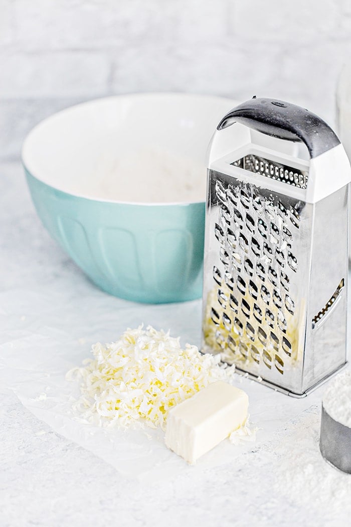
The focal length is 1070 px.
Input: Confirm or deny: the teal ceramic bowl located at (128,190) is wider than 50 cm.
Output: no
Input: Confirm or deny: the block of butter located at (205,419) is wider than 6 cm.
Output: no
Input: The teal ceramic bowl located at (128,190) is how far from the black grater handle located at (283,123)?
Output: 28.5 cm
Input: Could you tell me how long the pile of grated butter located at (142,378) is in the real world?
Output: 12.4 cm
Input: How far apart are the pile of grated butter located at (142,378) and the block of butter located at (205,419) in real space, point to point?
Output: 7.1 cm
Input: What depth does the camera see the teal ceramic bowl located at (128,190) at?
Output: 102.2 cm
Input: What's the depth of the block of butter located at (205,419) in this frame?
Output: 75.5 cm
